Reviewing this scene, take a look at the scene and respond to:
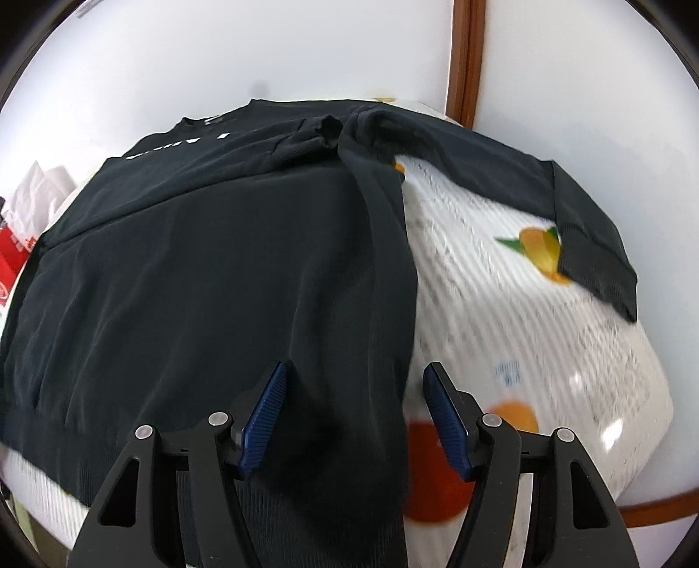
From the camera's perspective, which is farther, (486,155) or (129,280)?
(486,155)

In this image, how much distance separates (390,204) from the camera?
0.557 feet

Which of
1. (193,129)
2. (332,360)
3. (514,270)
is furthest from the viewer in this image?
(193,129)

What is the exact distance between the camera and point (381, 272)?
0.140m

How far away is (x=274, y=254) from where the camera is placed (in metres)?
0.162

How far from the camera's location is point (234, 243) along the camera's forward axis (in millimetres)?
170

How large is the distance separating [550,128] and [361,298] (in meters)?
0.453

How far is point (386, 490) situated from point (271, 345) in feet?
0.288

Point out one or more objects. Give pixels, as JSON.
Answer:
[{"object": "folded sleeve cuff", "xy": [325, 130]}]

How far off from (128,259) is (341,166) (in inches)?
7.89

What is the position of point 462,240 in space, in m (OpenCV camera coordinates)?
(0.084, -0.046, 0.199)

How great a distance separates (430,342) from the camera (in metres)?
0.147

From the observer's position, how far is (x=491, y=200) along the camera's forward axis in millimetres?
238

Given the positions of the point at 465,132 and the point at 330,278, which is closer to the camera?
the point at 330,278

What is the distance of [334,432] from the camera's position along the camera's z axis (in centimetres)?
10.5

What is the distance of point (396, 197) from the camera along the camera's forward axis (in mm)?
179

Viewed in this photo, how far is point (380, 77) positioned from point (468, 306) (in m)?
0.555

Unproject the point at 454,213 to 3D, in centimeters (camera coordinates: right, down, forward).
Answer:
(8.6, -7.6, 22.0)
